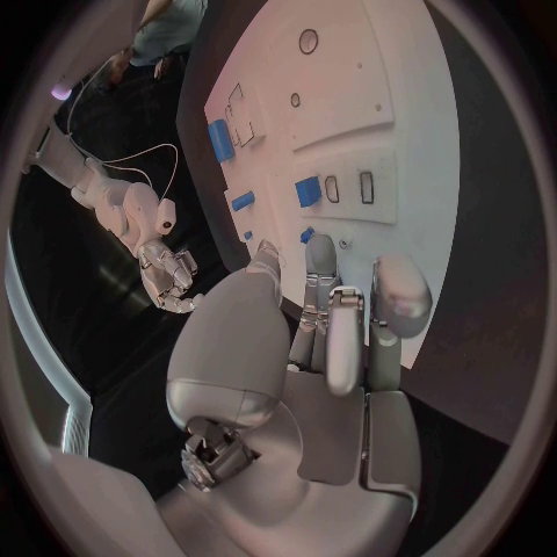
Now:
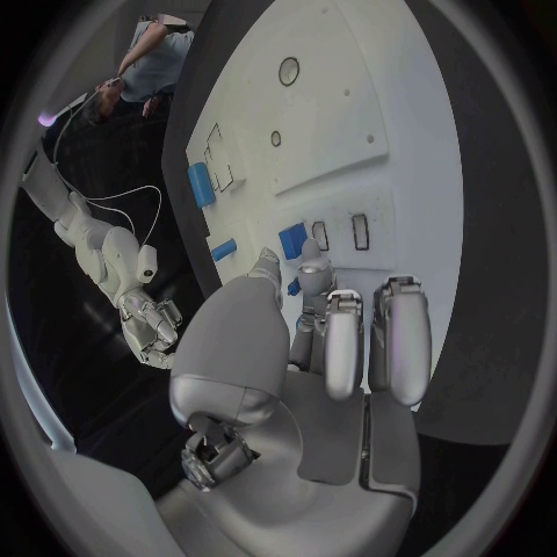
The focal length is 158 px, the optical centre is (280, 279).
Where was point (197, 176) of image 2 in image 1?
[218, 132]
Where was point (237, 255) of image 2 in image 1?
[255, 206]
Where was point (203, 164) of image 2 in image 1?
[223, 121]
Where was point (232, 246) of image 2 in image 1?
[250, 198]
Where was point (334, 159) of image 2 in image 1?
[346, 122]
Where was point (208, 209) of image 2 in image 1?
[226, 164]
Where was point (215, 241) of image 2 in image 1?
[233, 194]
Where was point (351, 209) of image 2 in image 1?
[359, 167]
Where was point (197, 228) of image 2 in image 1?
[215, 182]
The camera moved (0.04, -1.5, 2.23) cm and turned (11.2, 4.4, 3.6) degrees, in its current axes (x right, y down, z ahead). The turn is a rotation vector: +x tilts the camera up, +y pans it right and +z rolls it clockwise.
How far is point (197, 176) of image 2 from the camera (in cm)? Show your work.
In image 1: (218, 132)
Lens distortion: too large to triangulate
Estimated depth ≈ 22.6 cm
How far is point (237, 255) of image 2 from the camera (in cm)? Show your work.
In image 1: (255, 206)
Lens distortion: too large to triangulate
Estimated depth ≈ 25.3 cm
